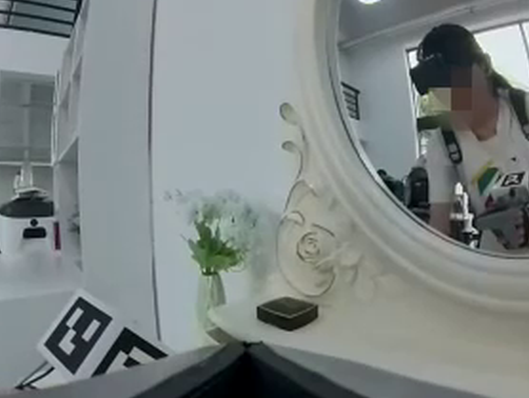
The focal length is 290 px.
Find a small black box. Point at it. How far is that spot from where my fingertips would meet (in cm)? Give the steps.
Where the fingertips would meet: pixel (231, 340), depth ≈ 10.7 cm
Small black box: pixel (288, 315), depth ≈ 35.4 cm
Ahead = object depth − fingertip depth = 35.4 − 10.7 = 24.7 cm
Right of the fingertips ≈ 5.7 cm
Down from the fingertips ≈ 8.8 cm
Straight-line distance = √(ahead² + right² + down²) = √(24.7² + 5.7² + 8.8²) = 26.8 cm
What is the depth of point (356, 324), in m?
0.35
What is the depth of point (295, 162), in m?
0.45
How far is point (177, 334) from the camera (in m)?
0.87
